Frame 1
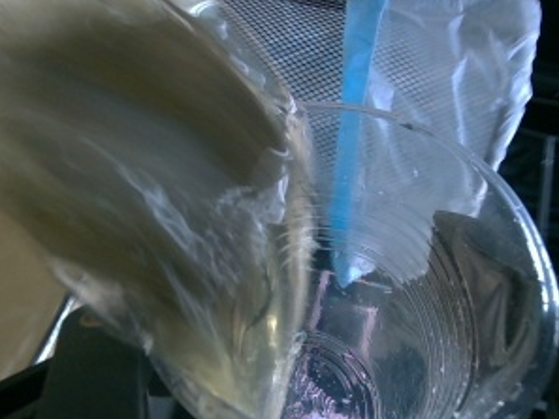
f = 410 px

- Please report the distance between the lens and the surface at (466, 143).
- 9.0 inches
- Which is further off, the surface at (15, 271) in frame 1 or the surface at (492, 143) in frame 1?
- the surface at (15, 271) in frame 1
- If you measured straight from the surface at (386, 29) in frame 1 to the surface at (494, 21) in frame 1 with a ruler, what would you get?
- 2.4 inches
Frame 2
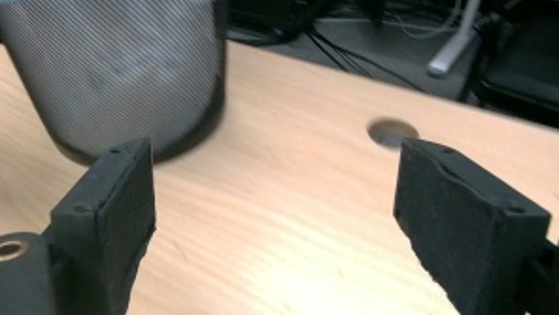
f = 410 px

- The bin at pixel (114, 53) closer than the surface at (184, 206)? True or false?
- true
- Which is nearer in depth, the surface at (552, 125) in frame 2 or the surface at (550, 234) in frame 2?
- the surface at (550, 234) in frame 2
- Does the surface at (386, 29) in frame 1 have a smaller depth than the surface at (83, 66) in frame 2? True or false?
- true
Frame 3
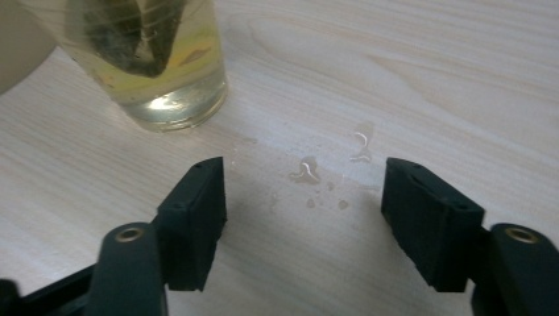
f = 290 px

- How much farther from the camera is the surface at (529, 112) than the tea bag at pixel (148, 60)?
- 1.5 inches
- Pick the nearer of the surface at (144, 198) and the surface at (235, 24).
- the surface at (144, 198)
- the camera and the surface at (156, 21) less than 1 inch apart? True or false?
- false
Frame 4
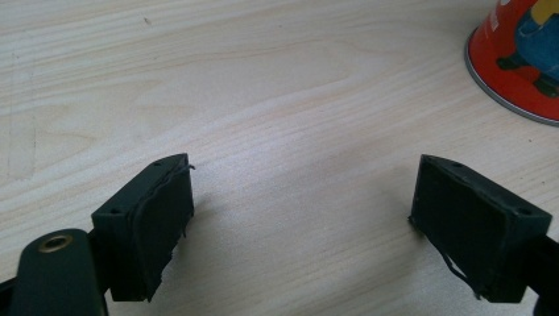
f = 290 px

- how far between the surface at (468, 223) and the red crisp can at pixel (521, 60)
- 3.5 inches
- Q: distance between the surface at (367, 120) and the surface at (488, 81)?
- 2.3 inches
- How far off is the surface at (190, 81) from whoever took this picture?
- 5.2 inches
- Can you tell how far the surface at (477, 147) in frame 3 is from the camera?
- 4.8 inches
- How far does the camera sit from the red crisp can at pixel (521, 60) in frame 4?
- 4.4 inches
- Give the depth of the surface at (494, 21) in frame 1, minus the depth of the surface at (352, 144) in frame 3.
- 4.2 inches
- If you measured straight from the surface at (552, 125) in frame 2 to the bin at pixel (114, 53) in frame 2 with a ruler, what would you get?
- 35.6 inches
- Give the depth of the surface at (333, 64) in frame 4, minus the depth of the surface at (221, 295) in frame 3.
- 1.6 inches
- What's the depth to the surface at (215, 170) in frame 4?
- 4.4 inches
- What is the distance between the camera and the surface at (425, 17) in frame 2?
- 81.4 inches
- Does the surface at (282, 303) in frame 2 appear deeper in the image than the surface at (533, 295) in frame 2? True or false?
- true
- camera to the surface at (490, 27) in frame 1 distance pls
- 9.0 inches
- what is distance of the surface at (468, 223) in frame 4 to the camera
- 2.6 inches
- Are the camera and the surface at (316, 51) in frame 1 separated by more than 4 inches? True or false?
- true
